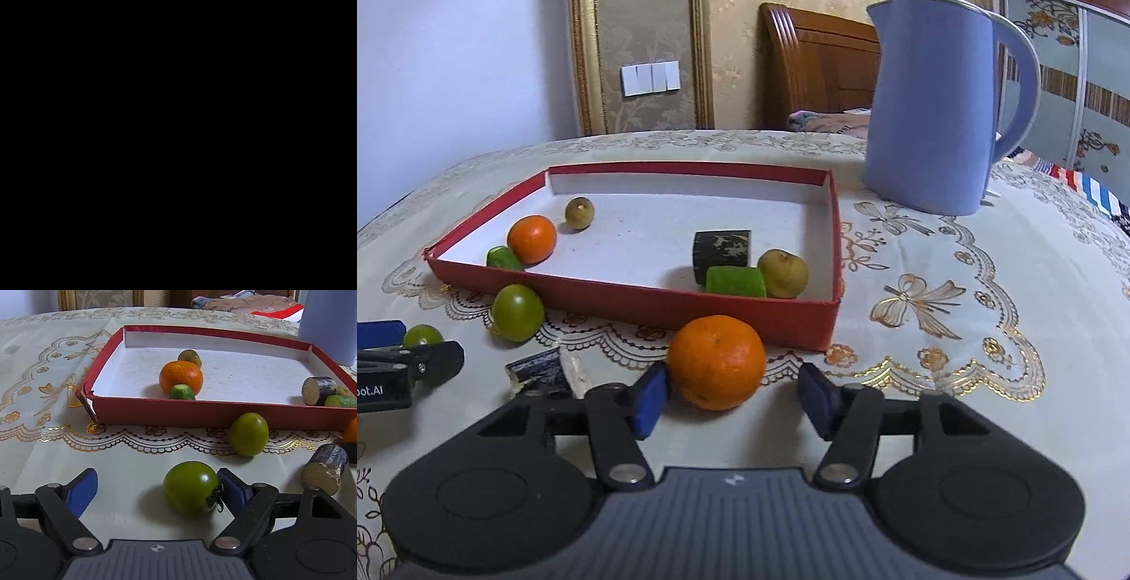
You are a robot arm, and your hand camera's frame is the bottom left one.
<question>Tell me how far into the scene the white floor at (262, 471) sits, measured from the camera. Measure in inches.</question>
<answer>7.1</answer>
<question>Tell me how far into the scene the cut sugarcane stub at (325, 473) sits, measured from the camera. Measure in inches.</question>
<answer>5.9</answer>
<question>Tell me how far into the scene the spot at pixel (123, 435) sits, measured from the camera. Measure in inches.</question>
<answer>7.9</answer>
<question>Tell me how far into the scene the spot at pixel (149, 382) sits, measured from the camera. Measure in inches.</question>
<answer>10.6</answer>
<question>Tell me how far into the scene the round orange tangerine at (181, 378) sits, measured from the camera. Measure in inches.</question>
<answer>8.9</answer>
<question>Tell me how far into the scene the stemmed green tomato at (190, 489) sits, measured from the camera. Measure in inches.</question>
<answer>5.0</answer>
